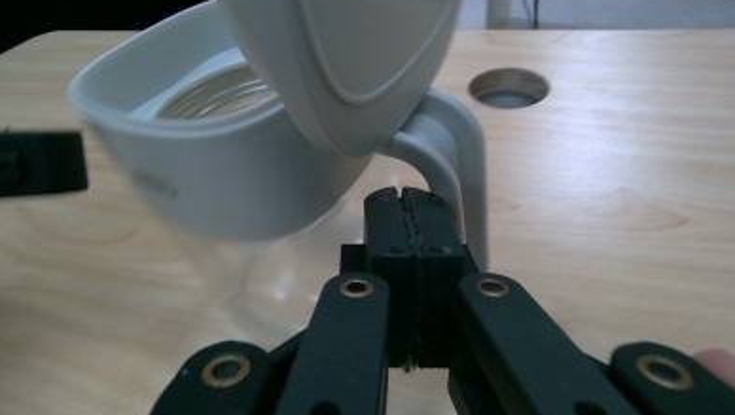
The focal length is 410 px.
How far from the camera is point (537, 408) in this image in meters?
0.049

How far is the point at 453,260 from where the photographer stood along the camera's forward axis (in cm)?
8.1

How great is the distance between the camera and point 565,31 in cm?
29.7

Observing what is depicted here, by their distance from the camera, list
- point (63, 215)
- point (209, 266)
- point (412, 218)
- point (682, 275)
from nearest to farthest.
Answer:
1. point (412, 218)
2. point (682, 275)
3. point (209, 266)
4. point (63, 215)

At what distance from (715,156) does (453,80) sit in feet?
0.484

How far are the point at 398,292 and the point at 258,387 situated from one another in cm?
3.5

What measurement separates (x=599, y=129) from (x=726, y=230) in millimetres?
76

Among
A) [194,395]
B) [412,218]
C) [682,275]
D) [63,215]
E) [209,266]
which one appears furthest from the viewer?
[63,215]

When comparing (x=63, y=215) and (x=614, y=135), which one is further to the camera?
(x=63, y=215)

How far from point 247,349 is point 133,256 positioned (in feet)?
0.580

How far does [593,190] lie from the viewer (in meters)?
0.191

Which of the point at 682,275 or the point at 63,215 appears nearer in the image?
the point at 682,275

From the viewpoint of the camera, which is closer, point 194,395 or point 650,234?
point 194,395

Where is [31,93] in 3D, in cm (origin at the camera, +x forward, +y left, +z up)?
(36.5, 30.4, 10.3)

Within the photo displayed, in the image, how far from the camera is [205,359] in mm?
60

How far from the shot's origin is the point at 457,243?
8.5 cm

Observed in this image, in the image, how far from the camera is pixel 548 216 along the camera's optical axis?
0.603 feet

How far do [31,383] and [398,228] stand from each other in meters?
0.175

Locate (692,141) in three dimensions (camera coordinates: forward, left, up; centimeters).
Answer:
(20.2, -16.1, 3.3)

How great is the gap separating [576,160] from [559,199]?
3.1 cm

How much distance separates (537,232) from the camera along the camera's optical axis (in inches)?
7.06

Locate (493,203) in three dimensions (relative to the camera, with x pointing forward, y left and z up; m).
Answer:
(0.194, -0.059, 0.002)

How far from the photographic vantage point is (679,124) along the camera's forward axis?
0.212m
